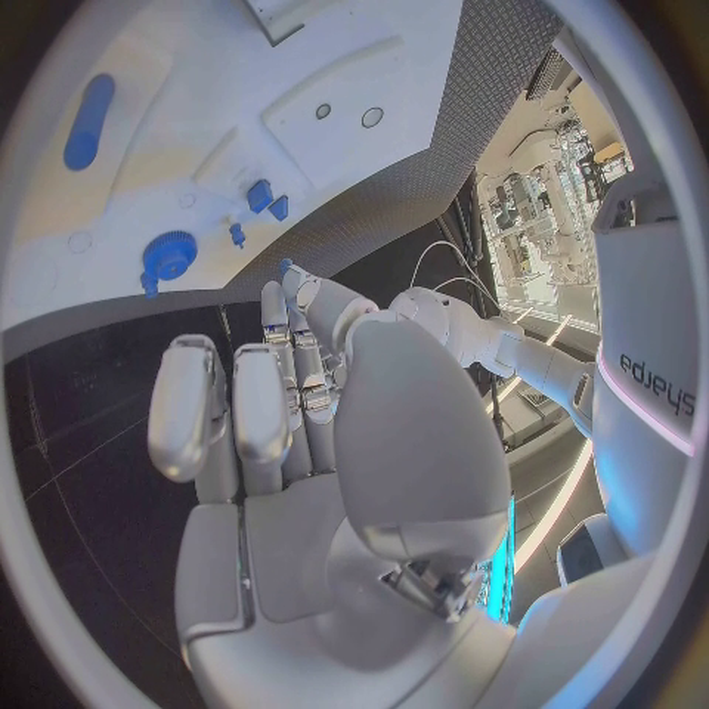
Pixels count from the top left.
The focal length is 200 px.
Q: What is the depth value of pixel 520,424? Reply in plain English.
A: Roughly 301.2 centimetres from the viewpoint.
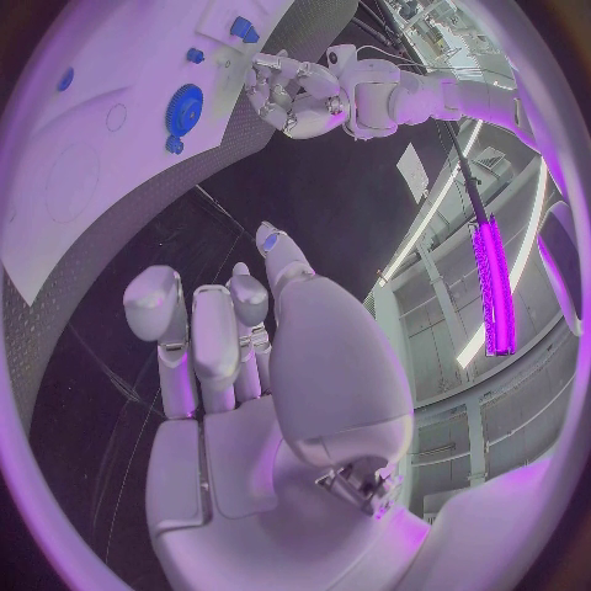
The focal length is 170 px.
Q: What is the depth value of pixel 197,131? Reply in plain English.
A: Roughly 19.7 centimetres from the viewpoint.
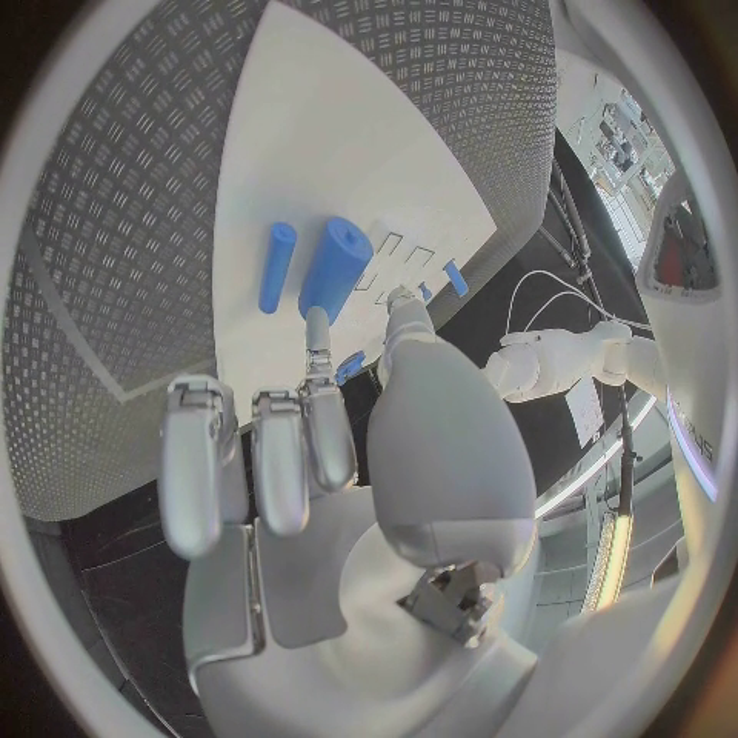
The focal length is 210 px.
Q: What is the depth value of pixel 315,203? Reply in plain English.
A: Roughly 10.2 centimetres from the viewpoint.
